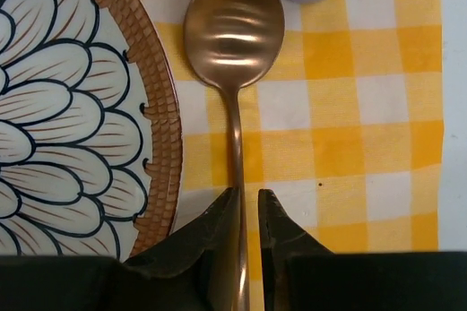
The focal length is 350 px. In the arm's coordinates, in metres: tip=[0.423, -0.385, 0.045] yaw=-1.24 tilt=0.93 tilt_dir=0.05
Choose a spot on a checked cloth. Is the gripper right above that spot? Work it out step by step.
Checked cloth: at (373, 115)
Spot straight below the gripper: (243, 190)
Gap right in the image ≈ 0.070 m
Gap up in the image ≈ 0.037 m
Image right, in the arm's axes = (cos(yaw), sin(yaw)) = (cos(-1.24), sin(-1.24)) = (0.325, -0.946)
Image up, in the arm's axes = (-sin(yaw), cos(yaw)) = (0.946, 0.325)
Move = gap right × image right + gap up × image up = 0.070 × (0.325, -0.946) + 0.037 × (0.946, 0.325) = (0.058, -0.054) m
Goal = tip + move = (0.423, -0.385) + (0.058, -0.054) = (0.481, -0.439) m
Distance to move = √(0.058² + (-0.054)²) = 0.079 m
Lined up (within 0.02 m)? 0.079 ≥ 0.02, so no
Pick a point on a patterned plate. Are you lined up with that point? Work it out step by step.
Patterned plate: at (59, 98)
Spot straight below the gripper: (243, 190)
Gap right in the image ≈ -0.075 m
Gap up in the image ≈ 0.040 m
Image right, in the arm's axes = (cos(yaw), sin(yaw)) = (cos(-1.24), sin(-1.24)) = (0.325, -0.946)
Image up, in the arm's axes = (-sin(yaw), cos(yaw)) = (0.946, 0.325)
Move = gap right × image right + gap up × image up = -0.075 × (0.325, -0.946) + 0.040 × (0.946, 0.325) = (0.013, 0.084) m
Goal = tip + move = (0.423, -0.385) + (0.013, 0.084) = (0.436, -0.301) m
Distance to move = √(0.013² + 0.084²) = 0.085 m
Lined up (within 0.02 m)? 0.085 ≥ 0.02, so no
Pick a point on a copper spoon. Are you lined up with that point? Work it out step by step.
Copper spoon: at (235, 115)
Spot straight below the gripper: (243, 190)
Gap right in the image ≈ -0.003 m
Gap up in the image ≈ 0.035 m
Image right, in the arm's axes = (cos(yaw), sin(yaw)) = (cos(-1.24), sin(-1.24)) = (0.325, -0.946)
Image up, in the arm's axes = (-sin(yaw), cos(yaw)) = (0.946, 0.325)
Move = gap right × image right + gap up × image up = -0.003 × (0.325, -0.946) + 0.035 × (0.946, 0.325) = (0.032, 0.014) m
Goal = tip + move = (0.423, -0.385) + (0.032, 0.014) = (0.455, -0.371) m
Distance to move = √(0.032² + 0.014²) = 0.035 m
Lined up (within 0.02 m)? 0.035 ≥ 0.02, so no
